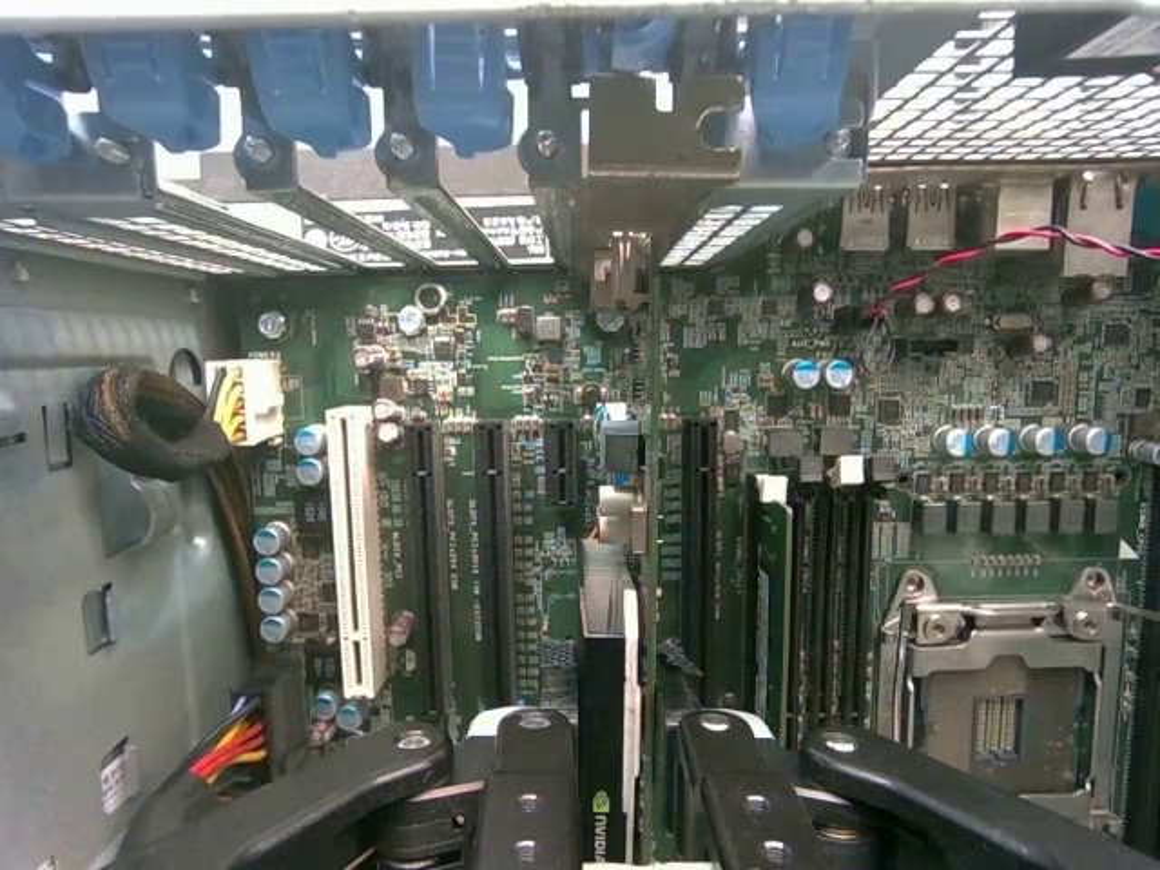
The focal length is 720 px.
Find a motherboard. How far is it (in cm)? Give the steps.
Position in the image: (876, 521)
Edges: (262, 555), (1147, 509)
Span in pixels = √((1147 - 262)² + (555 - 509)²) = 886 px
Actual span ≈ 27.1 cm
Distance = focal length × actual span / span in pixels = 720 × 27.1 / 886 = 22.0 cm
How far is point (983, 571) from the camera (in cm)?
21.9
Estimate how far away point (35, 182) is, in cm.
10.1
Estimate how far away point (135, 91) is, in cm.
8.7
